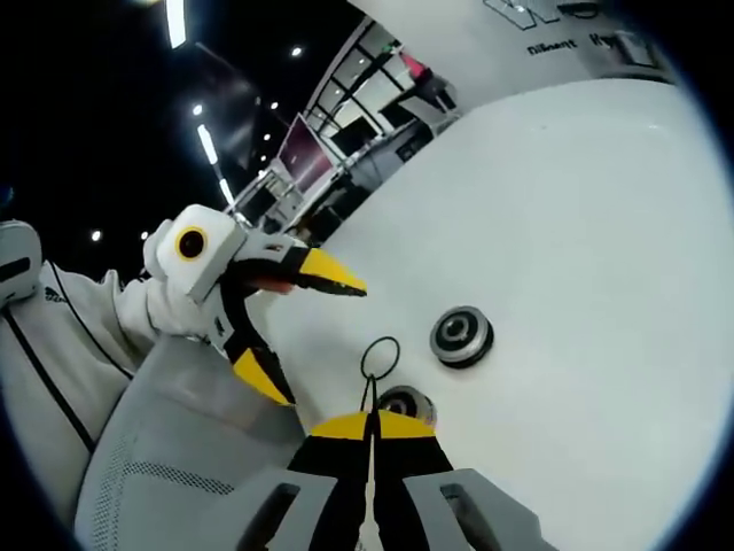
**The spot at (401, 405) and the spot at (504, 177): which is further from the camera?**
spot at (504, 177)

**Where along the depth axis is the spot at (219, 172), counting from the camera? I need it in millimetres.**
3354

**Give me the depth of the spot at (291, 172). I need it in millimetres.**
871

